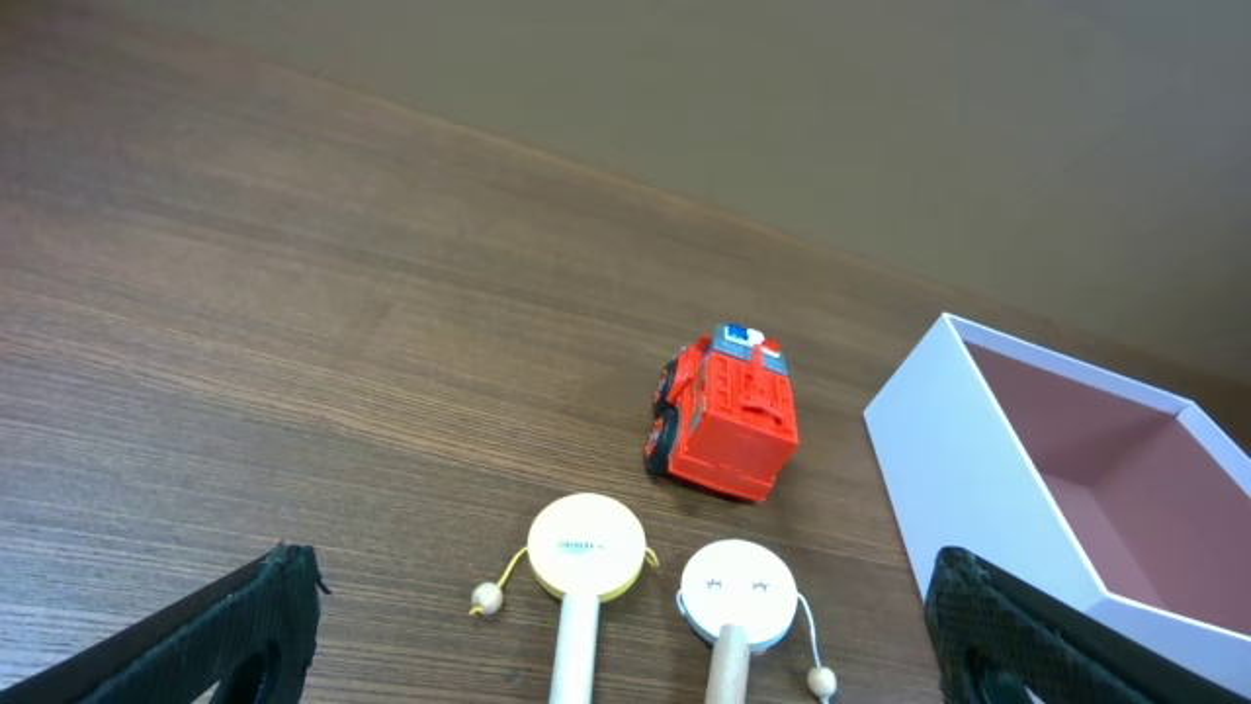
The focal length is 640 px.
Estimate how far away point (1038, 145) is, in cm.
59.1
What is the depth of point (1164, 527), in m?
0.401
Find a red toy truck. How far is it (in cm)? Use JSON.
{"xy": [724, 440], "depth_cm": 28.8}
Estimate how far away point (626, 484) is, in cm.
32.1
